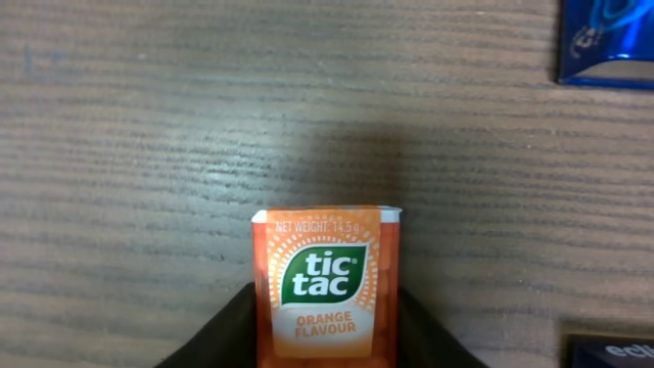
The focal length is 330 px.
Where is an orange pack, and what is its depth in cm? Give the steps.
Location: (325, 246)
Opposite edges: (255, 287), (396, 287)
Apparent size = 396 - 255 = 141 px
Real size: about 3.2 cm
Distance from the camera = focal length * real size / apparent size = 330 * 3.2 / 141 = 7.5 cm
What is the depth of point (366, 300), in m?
0.074
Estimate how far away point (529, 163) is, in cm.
10.0
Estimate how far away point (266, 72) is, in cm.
9.8
